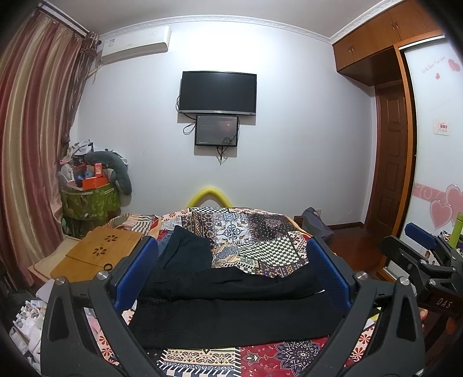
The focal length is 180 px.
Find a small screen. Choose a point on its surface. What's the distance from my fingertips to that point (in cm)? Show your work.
Where the fingertips would meet: pixel (232, 233), depth ≈ 13.1 cm
Small screen: pixel (216, 130), depth ≈ 158.0 cm
Ahead = object depth - fingertip depth = 158.0 - 13.1 = 144.9 cm
Right of the fingertips ≈ -15.2 cm
Down from the fingertips ≈ -55.3 cm
Distance = sqrt(ahead^2 + right^2 + down^2) = sqrt(144.9^2 + (-15.2)^2 + (-55.3)^2) = 155.8 cm
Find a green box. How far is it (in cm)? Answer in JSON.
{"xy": [90, 203], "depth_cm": 121.5}
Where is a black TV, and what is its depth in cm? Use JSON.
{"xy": [217, 93], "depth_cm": 150.9}
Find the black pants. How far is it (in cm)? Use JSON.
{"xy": [231, 307], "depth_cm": 36.6}
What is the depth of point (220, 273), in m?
0.510
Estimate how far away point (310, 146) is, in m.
1.774
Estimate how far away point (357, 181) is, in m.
1.944
